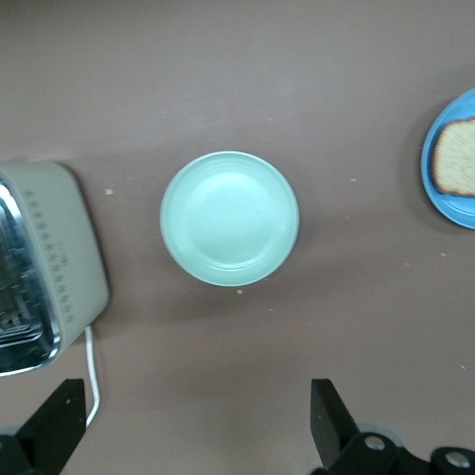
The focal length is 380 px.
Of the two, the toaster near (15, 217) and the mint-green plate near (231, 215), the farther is the mint-green plate.
